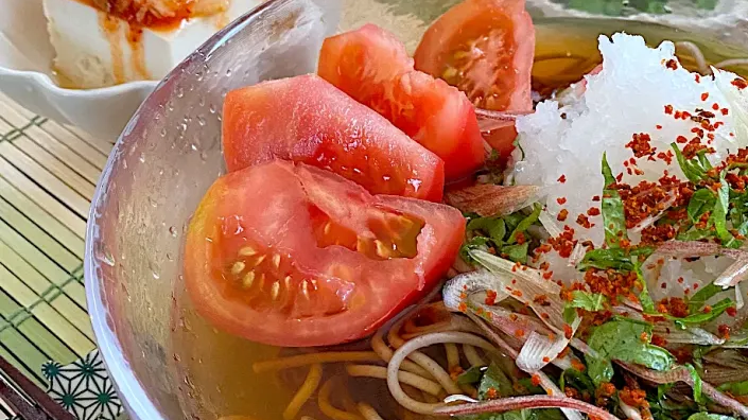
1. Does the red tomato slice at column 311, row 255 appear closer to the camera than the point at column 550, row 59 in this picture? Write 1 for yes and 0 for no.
1
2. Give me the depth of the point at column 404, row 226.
13.9 in
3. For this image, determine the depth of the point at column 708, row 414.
12.9 in
